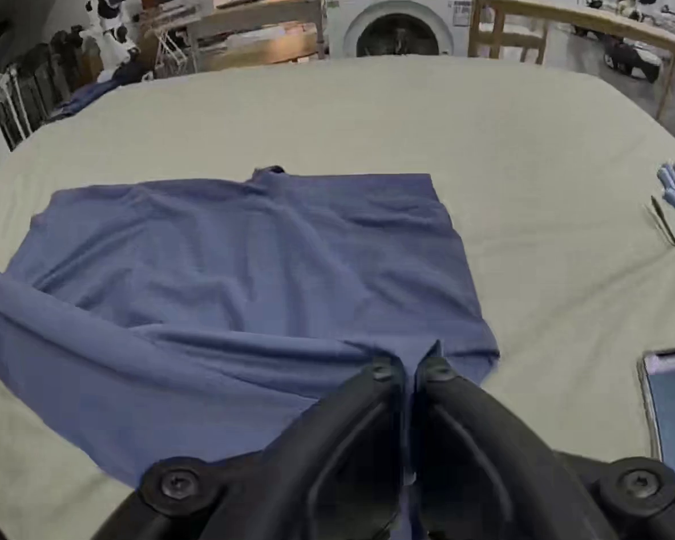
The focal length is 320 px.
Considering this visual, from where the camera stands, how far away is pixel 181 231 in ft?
1.08

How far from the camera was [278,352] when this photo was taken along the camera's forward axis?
0.745ft

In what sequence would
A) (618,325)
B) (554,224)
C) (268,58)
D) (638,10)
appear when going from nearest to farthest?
(618,325)
(554,224)
(268,58)
(638,10)

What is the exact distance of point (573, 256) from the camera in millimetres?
256

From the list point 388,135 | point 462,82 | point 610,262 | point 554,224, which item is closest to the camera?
point 610,262

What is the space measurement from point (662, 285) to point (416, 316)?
0.26 m

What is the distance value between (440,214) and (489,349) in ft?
0.47

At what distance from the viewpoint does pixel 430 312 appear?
0.24 m

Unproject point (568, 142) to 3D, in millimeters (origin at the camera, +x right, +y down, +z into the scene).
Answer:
(356, -192, 387)

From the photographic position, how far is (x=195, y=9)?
4.11 meters

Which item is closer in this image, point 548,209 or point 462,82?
point 548,209

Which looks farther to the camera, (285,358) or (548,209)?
(548,209)

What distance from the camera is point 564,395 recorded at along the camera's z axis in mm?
184

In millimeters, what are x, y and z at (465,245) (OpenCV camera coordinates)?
(120, -21, 288)

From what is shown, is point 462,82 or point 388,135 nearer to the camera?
point 388,135

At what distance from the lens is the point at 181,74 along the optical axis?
3.14m

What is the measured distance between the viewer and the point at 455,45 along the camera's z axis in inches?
39.44

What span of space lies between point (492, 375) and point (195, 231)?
305mm

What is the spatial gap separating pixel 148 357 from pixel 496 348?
264 mm

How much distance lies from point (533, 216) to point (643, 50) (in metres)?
4.14

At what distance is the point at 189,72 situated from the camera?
10.273 ft

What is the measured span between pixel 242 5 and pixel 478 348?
1.60 metres

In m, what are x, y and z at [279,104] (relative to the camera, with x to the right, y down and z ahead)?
(-0.126, -0.315, 0.578)
